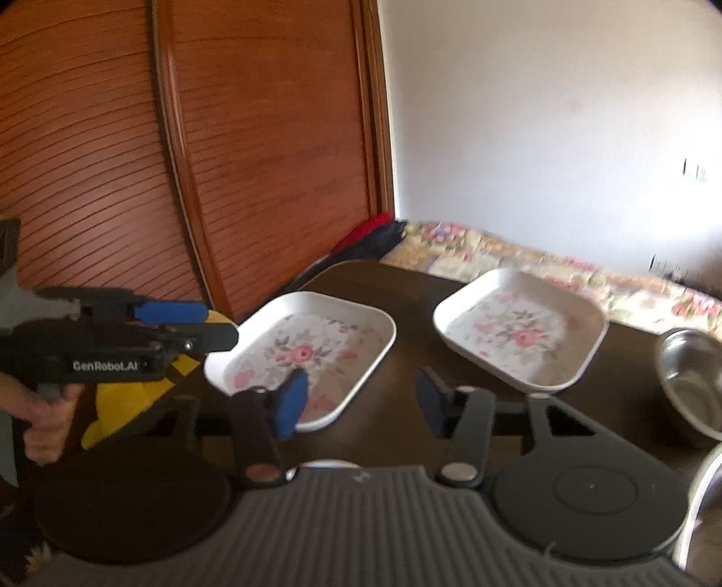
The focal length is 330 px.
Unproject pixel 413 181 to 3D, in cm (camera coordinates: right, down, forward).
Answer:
(35.4, -85.4, 223.9)

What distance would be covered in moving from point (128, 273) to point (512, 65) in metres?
2.029

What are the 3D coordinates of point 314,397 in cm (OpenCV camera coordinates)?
(-3.8, 7.4, 26.4)

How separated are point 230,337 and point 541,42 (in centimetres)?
206.7

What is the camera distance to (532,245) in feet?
6.233

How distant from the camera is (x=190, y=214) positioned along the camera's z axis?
2.210 feet

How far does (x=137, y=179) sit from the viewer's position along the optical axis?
1.878ft

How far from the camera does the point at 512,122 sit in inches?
63.36

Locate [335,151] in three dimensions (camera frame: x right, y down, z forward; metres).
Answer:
(-0.084, -0.490, 1.015)

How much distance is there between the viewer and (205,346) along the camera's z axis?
20.2 cm

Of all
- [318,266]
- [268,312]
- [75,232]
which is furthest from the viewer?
[318,266]

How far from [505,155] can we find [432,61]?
0.751 meters

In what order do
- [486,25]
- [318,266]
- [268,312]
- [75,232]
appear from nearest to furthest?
[268,312]
[75,232]
[318,266]
[486,25]

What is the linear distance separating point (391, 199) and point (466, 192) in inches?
20.44

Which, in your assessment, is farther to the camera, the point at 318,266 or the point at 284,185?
the point at 318,266

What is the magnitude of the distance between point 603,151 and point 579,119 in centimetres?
22.0

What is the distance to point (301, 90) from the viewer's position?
0.827 meters

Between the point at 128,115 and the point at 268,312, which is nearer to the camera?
the point at 268,312

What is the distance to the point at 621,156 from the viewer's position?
1.284 m

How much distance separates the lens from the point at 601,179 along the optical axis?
143.0 centimetres

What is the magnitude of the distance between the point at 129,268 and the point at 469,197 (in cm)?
195.7

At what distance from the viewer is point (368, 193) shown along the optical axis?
1.216m

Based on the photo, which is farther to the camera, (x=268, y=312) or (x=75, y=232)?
(x=75, y=232)
